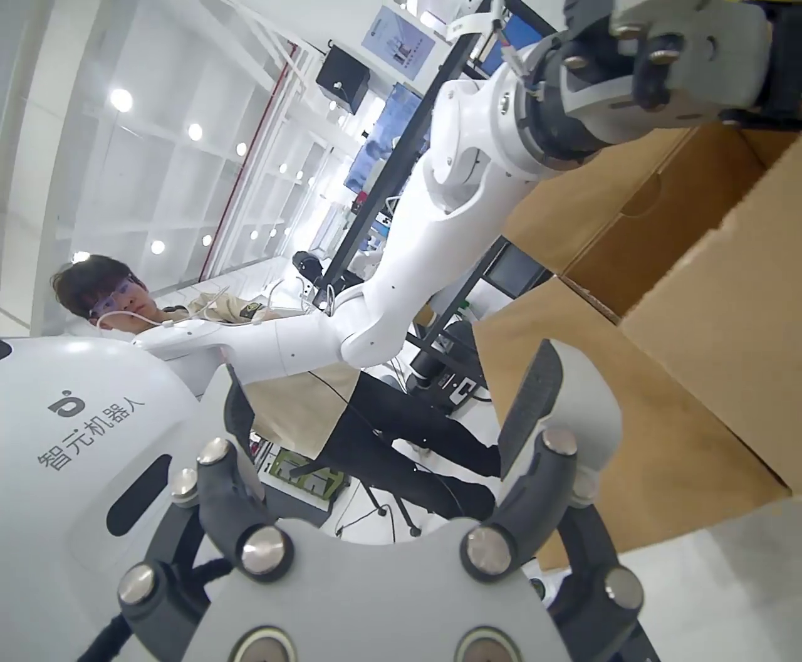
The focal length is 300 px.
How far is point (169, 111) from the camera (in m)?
2.980
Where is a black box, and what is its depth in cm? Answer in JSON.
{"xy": [344, 79], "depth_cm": 276.4}
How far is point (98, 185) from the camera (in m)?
2.732
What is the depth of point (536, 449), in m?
0.069
